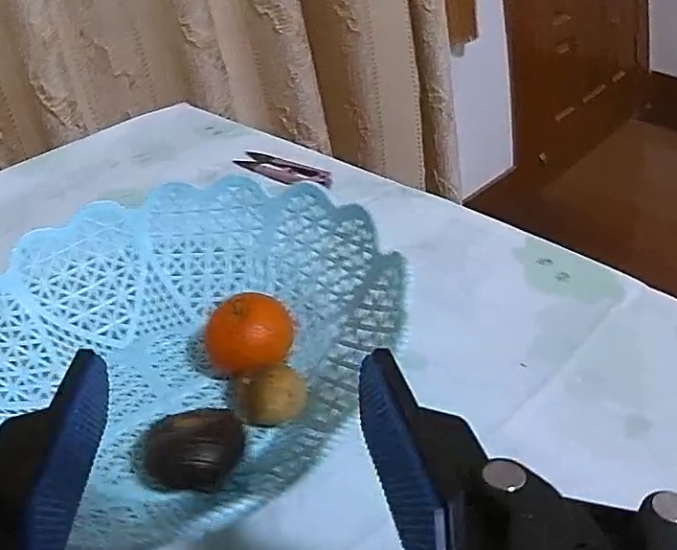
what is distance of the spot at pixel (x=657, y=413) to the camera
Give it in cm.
20.9 centimeters

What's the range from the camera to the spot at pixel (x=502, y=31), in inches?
53.6 inches

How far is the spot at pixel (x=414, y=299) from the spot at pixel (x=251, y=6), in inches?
26.7 inches

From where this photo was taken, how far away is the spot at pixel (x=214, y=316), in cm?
24.7 centimeters

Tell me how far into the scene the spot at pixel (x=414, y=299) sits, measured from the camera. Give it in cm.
29.0 centimeters

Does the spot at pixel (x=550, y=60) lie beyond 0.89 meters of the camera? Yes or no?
Yes

